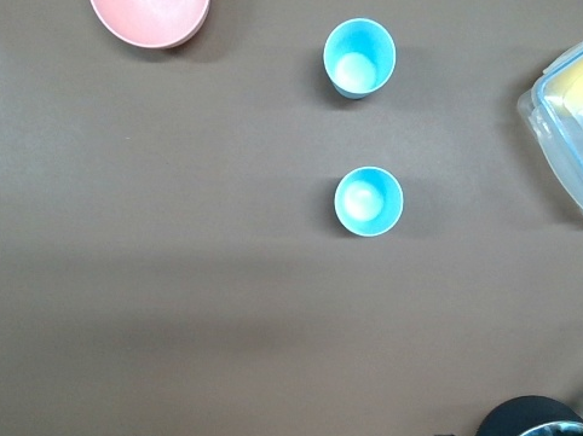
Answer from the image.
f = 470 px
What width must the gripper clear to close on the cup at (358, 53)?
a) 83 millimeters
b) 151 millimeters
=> a)
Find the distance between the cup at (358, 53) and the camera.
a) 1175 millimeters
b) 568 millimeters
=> b)
